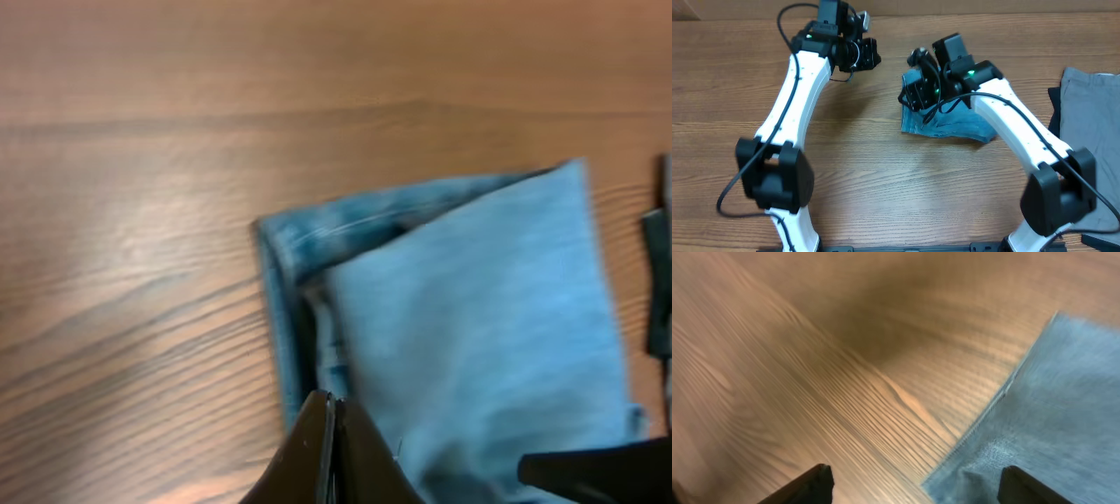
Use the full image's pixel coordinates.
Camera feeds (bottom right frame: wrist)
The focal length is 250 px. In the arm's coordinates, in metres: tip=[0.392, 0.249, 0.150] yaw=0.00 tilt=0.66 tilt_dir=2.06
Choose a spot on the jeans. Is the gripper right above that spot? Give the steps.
Jeans: pixel (1081, 403)
Spot straight below the gripper: (973, 443)
Offset right in the picture ≈ 0.095 m
Offset up in the picture ≈ 0.039 m
Picture right, in the arm's axes = (cos(yaw), sin(yaw)) = (cos(0.00), sin(0.00)) = (1.000, 0.000)
Picture up, in the arm's axes = (-sin(yaw), cos(yaw)) = (0.000, 1.000)
Move = offset right × picture right + offset up × picture up = 0.095 × (1.000, 0.000) + 0.039 × (0.000, 1.000) = (0.095, 0.039) m
Target = tip + move = (0.392, 0.249) + (0.095, 0.039) = (0.487, 0.288) m
Length of the move = √(0.095² + 0.039²) = 0.103 m
Lined up (within 0.02 m)? 0.103 ≥ 0.02, so no
